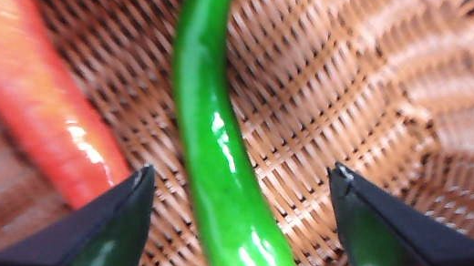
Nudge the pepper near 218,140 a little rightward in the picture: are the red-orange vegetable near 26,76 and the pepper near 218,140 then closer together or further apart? further apart
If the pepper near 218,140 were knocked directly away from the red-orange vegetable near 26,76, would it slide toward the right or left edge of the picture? right
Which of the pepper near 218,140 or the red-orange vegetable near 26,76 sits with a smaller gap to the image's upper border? the red-orange vegetable
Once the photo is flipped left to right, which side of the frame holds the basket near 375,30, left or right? left
